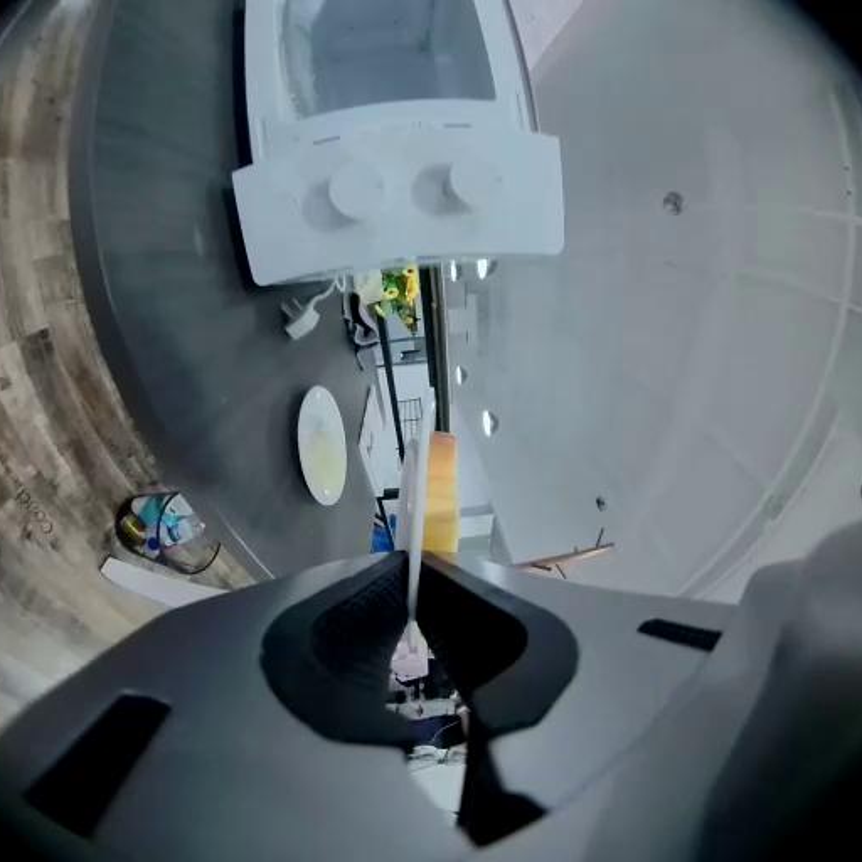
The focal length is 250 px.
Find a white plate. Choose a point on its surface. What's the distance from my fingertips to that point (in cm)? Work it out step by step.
Where the fingertips would meet: at (424, 546), depth ≈ 11.0 cm
White plate: at (324, 445), depth ≈ 33.3 cm
Forward = object depth − fingertip depth = 33.3 − 11.0 = 22.3 cm
Right of the fingertips ≈ -11.9 cm
Down from the fingertips ≈ -3.2 cm
Total distance = √(forward² + right² + down²) = √(22.3² + (-11.9)² + (-3.2)²) = 25.5 cm
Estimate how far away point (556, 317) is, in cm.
359.9
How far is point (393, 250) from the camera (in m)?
0.158
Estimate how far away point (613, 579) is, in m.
2.848
